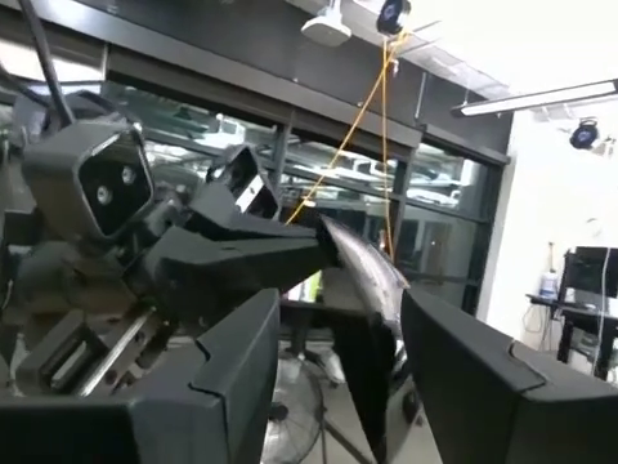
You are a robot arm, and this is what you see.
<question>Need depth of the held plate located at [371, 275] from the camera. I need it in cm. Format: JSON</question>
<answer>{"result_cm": 14.0}</answer>
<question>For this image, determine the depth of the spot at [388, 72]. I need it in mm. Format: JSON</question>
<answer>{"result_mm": 3992}</answer>
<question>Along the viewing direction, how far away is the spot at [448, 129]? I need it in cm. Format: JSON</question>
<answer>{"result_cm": 450.9}</answer>
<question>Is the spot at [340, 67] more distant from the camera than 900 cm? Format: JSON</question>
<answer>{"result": false}</answer>
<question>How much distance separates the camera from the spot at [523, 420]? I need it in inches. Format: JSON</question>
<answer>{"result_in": 2.2}</answer>
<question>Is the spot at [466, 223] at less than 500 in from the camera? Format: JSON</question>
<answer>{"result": true}</answer>
